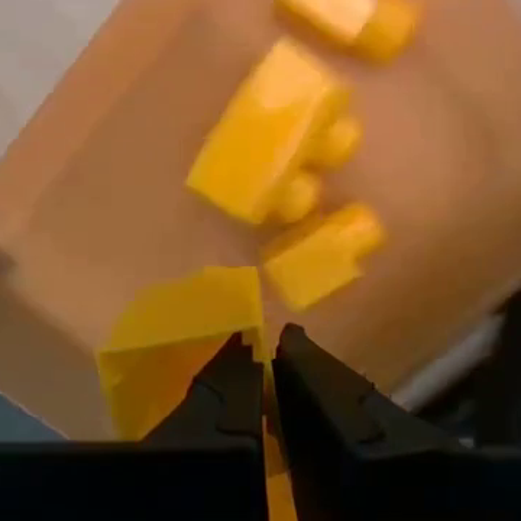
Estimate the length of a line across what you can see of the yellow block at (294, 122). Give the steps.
Actual size ≈ 6.6 cm
Edge pixels: (230, 215), (330, 71)
Size in pixels = √((330 − 230)² + (215 − 71)²) = 175 px
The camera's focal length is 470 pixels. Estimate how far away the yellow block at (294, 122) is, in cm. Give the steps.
Depth = focal length × actual size ÷ size in pixels = 470 × 6.6 ÷ 175 = 17.7 cm
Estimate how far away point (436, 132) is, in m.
0.238
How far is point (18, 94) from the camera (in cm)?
23.4
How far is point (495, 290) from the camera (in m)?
0.267
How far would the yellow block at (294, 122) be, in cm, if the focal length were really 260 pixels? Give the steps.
Depth = focal length × actual size ÷ size in pixels = 260 × 6.6 ÷ 175 = 9.8 cm
